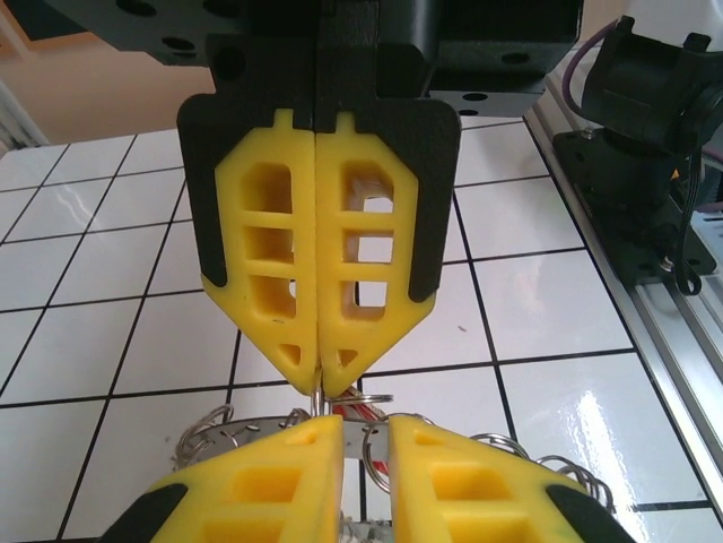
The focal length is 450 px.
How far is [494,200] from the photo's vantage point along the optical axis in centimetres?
43.2

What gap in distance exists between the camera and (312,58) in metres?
0.08

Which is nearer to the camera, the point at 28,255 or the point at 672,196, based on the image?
the point at 672,196

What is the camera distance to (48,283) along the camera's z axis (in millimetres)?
444

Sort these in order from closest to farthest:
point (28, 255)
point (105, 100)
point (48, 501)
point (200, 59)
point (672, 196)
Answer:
1. point (200, 59)
2. point (48, 501)
3. point (672, 196)
4. point (28, 255)
5. point (105, 100)

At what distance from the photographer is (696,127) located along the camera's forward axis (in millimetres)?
295

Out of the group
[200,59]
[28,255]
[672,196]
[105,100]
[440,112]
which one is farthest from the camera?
[105,100]

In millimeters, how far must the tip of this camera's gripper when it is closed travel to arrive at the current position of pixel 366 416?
20

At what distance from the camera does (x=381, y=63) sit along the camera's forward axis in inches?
3.05

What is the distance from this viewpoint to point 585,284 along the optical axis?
14.04 inches

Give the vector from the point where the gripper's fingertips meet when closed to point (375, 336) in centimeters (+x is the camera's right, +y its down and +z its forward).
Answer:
(0.2, -2.0, 0.5)

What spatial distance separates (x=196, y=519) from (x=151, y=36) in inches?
3.61

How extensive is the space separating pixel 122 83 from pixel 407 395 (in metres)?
0.61

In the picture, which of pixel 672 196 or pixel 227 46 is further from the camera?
pixel 672 196

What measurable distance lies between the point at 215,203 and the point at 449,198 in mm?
46

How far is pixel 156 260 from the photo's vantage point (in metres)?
0.44

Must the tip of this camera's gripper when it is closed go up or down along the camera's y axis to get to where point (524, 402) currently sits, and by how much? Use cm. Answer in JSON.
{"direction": "down", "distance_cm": 5.3}

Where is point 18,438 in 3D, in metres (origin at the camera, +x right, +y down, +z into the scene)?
(-0.260, 0.125, 0.338)

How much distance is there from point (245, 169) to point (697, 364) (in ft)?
1.13

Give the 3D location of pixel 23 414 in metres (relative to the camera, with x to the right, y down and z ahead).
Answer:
(-0.267, 0.111, 0.351)

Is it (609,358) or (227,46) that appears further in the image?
(609,358)

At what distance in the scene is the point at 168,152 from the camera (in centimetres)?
57.1

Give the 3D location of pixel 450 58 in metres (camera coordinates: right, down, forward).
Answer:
(0.021, -0.050, 0.103)

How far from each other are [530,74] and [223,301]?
0.303 feet

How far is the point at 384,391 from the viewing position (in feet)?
1.06

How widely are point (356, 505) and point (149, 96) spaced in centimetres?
62.9

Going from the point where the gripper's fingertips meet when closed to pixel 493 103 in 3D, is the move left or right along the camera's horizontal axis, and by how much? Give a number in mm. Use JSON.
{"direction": "right", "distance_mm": 35}
